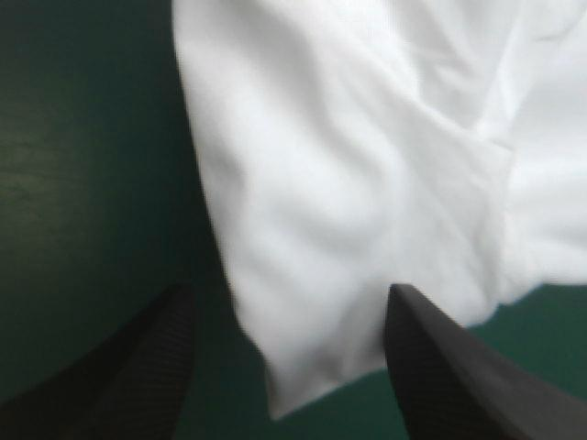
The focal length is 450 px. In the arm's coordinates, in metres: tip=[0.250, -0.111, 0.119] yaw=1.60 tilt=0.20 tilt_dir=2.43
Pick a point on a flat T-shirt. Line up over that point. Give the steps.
Flat T-shirt: pixel (367, 156)
Spot straight below the gripper: (295, 316)
Gap right in the image ~ 0.020 m
Gap up in the image ~ 0.041 m
Image right, in the arm's axes = (cos(yaw), sin(yaw)) = (cos(1.60), sin(1.60)) = (-0.029, 1.000)
Image up, in the arm's axes = (-sin(yaw), cos(yaw)) = (-1.000, -0.029)
Move = gap right * image right + gap up * image up = 0.020 * (-0.029, 1.000) + 0.041 * (-1.000, -0.029) = (-0.042, 0.019) m
Target = tip + move = (0.250, -0.111) + (-0.042, 0.019) = (0.208, -0.092) m
Distance to move = sqrt((-0.042)**2 + 0.019**2) = 0.046 m
Already lined up (within 0.02 m)? 0.046 >= 0.02, so no
